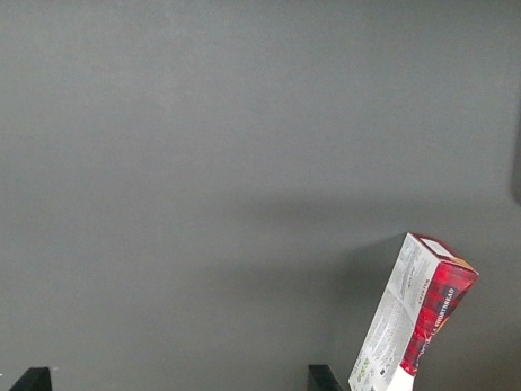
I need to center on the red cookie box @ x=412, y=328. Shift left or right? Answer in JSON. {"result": "right"}
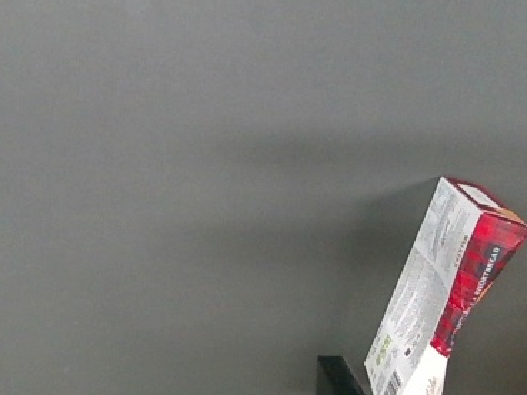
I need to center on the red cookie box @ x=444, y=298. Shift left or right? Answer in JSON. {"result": "right"}
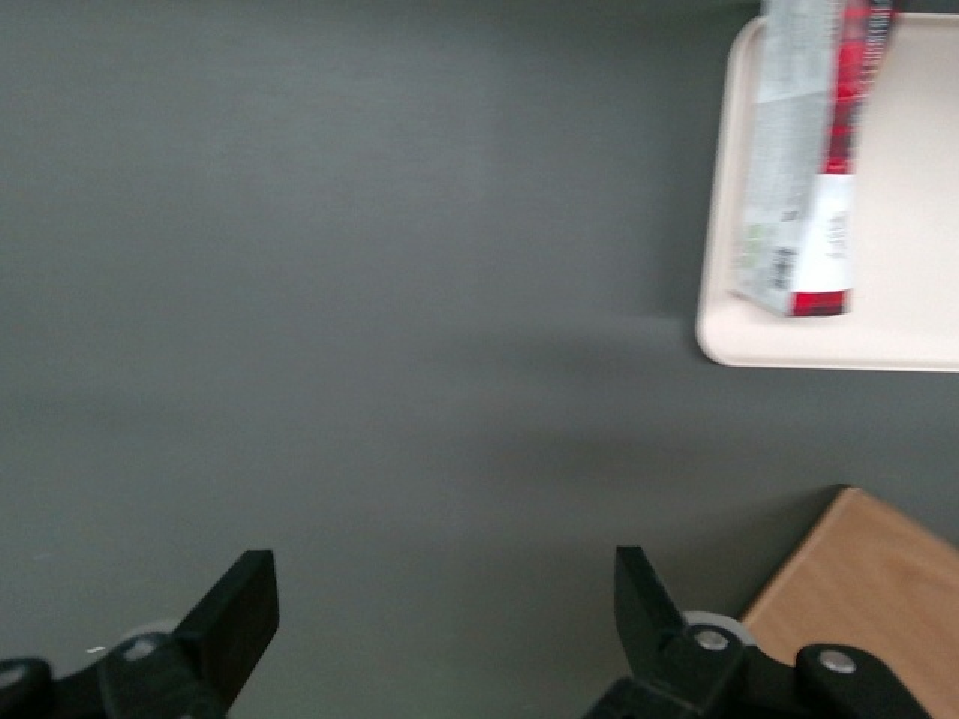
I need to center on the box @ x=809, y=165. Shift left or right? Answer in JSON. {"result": "right"}
